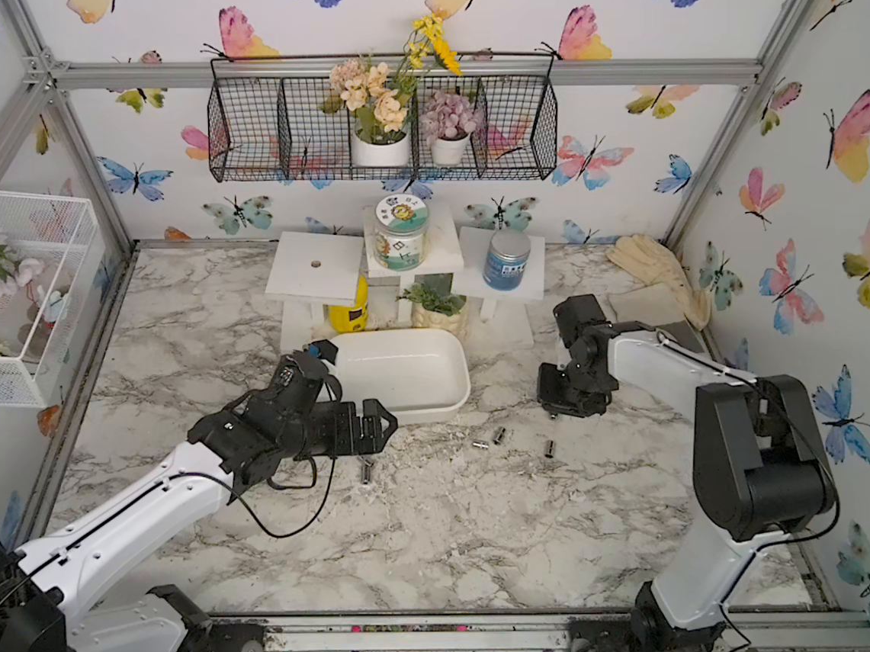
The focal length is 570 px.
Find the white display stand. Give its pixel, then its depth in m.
(321, 282), 0.964 m
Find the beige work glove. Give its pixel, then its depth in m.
(646, 256), 1.205 m
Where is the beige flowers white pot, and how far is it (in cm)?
(380, 134), 94.3 cm
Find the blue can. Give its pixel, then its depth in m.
(508, 251), 0.899 m
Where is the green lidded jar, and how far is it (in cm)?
(400, 220), 83.0 cm
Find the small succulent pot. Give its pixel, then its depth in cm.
(431, 310), 99.6 cm
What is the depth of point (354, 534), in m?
0.857
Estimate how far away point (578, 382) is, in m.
0.812
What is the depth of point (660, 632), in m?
0.657
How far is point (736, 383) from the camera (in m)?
0.534
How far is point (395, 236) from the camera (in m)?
0.830
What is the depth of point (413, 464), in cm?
92.8
